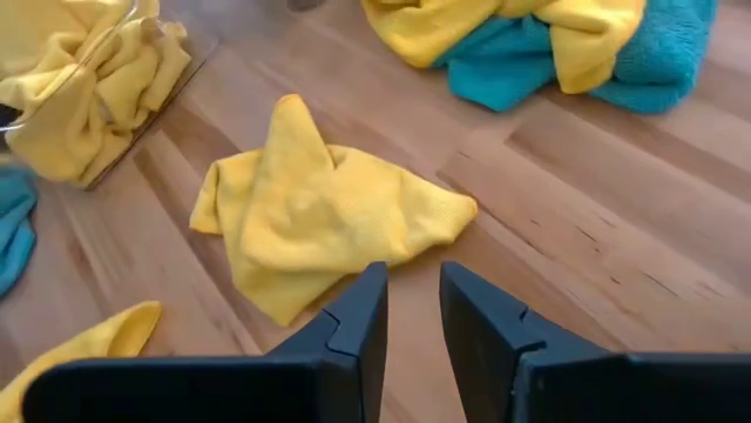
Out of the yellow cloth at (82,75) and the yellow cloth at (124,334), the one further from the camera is the yellow cloth at (82,75).
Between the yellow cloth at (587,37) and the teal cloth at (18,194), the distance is 557 mm.
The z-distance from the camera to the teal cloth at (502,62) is 270 mm.
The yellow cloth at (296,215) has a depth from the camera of 261 mm.
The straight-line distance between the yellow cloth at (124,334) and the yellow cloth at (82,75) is 234 mm.
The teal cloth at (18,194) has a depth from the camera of 409 mm.
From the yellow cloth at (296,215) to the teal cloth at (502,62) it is 181 mm.
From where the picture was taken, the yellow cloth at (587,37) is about 229 mm away.
